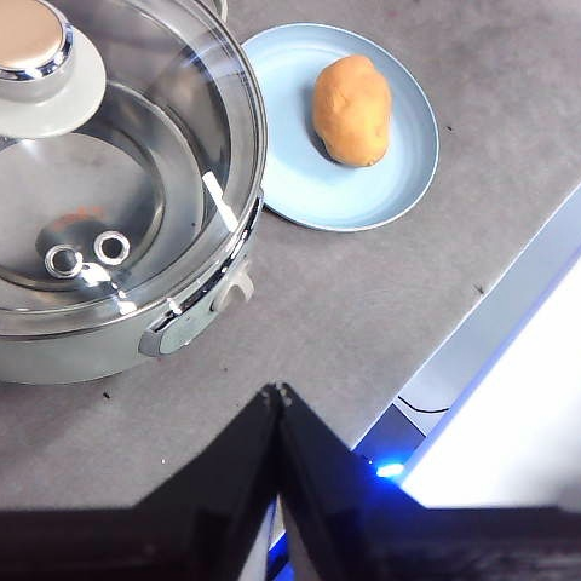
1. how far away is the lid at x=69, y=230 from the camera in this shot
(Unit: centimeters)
36.4
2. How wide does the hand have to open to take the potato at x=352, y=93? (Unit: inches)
2.5
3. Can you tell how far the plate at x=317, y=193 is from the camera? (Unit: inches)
18.2
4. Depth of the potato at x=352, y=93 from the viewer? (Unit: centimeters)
43.4
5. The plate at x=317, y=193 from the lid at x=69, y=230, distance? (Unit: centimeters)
20.2
